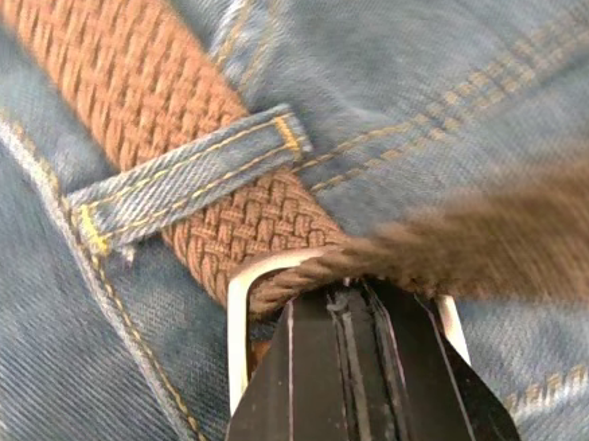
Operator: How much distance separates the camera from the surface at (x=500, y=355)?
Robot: 3.7 inches
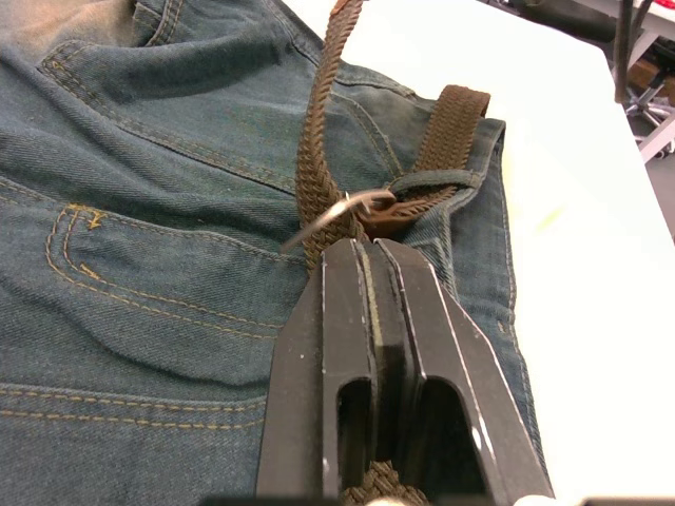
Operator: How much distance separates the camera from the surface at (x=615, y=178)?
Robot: 13.2 inches
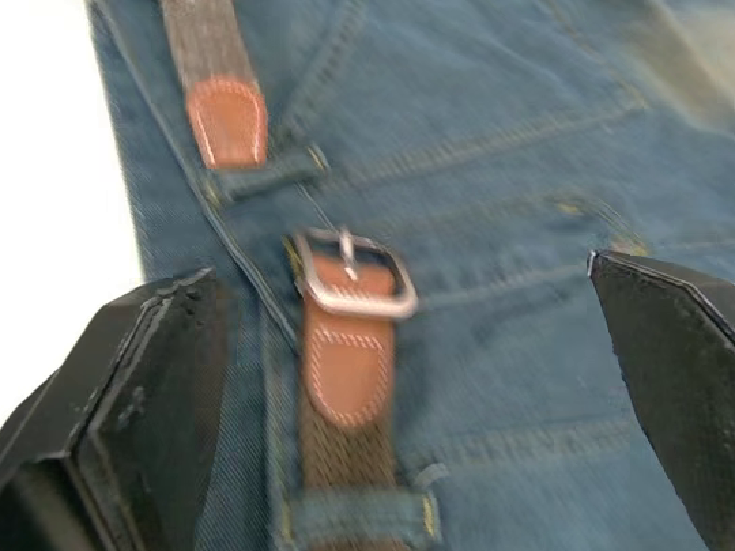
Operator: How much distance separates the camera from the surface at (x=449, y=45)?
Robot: 11.4 inches
